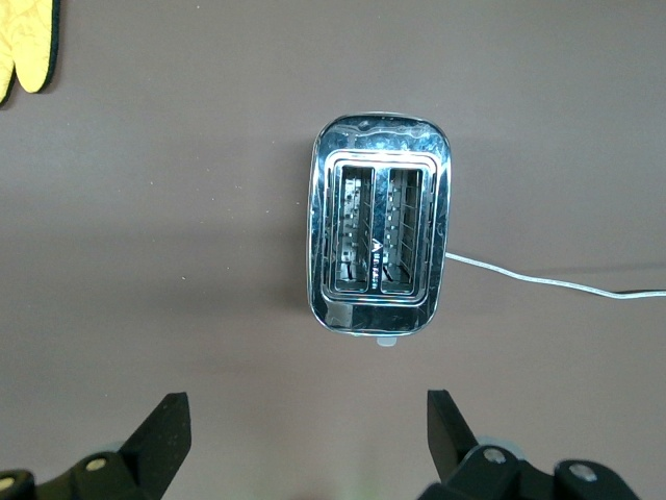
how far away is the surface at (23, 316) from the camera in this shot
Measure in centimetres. approximately 65 centimetres
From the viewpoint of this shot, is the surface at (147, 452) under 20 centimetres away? yes
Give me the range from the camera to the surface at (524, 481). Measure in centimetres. approximately 10 centimetres
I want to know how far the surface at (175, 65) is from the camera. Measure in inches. approximately 23 inches
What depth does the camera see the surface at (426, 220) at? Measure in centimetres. approximately 45 centimetres
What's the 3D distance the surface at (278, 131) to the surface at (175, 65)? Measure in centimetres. approximately 18 centimetres
